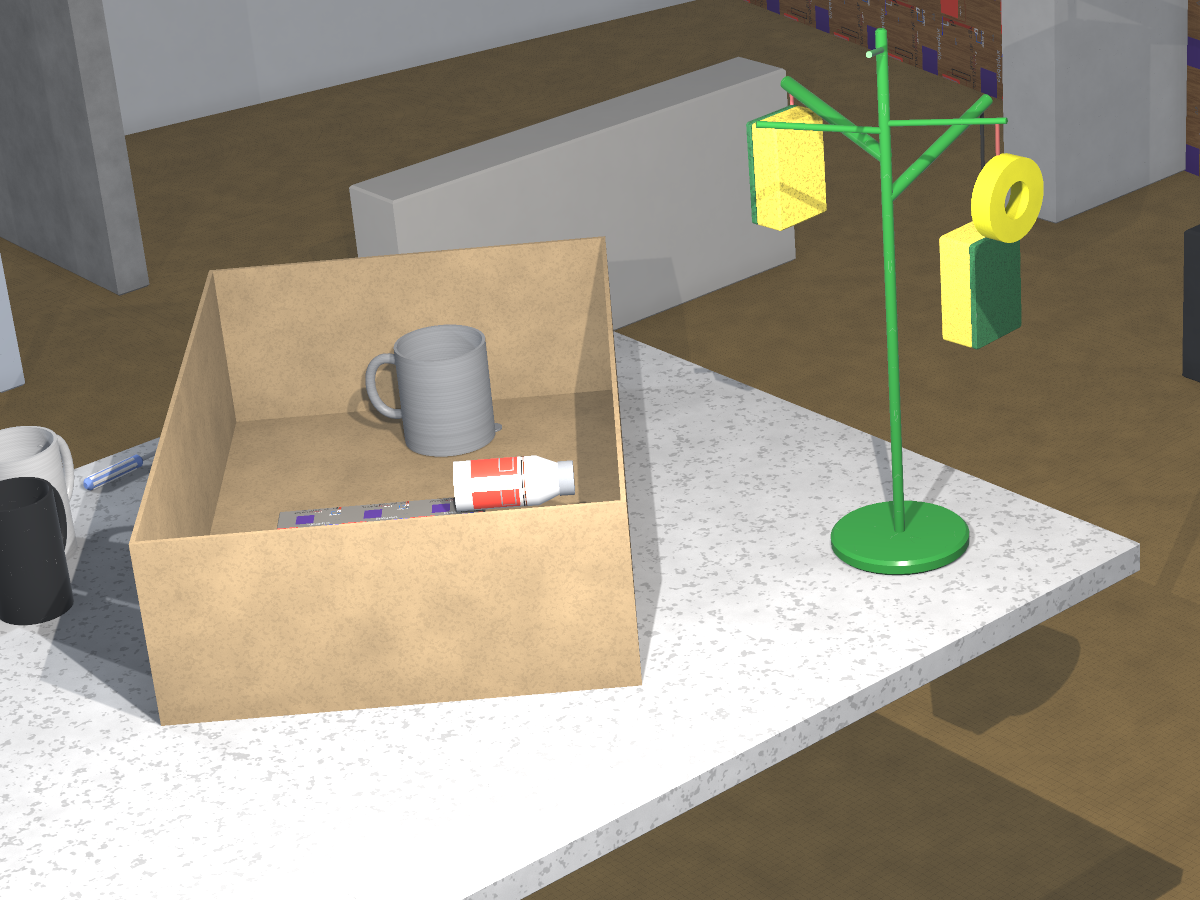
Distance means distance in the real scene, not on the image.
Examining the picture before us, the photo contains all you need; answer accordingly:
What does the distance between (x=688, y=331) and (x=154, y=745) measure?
242.3 cm

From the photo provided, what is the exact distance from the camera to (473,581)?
7.013 ft

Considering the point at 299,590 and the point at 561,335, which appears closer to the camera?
the point at 299,590

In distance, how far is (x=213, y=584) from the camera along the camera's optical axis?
213.2 cm

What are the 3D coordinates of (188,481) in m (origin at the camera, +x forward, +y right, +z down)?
(2.400, -0.374, 0.029)

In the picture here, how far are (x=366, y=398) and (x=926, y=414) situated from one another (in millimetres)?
1582

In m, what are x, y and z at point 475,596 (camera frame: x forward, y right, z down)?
(2.143, -0.101, 0.119)

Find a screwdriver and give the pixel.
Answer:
(115, 471)

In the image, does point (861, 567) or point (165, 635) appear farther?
point (861, 567)

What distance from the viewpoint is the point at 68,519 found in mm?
2472

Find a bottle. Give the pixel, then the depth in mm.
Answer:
(510, 482), 2269 mm

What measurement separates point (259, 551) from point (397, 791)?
225 mm

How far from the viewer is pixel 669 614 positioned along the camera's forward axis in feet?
7.506

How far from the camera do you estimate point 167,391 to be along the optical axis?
4.437 meters

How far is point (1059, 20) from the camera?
4637mm

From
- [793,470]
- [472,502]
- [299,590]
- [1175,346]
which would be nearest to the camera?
[299,590]

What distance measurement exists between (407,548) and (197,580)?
17.2 centimetres

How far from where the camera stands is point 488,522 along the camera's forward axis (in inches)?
83.27

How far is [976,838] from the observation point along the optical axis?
3062mm
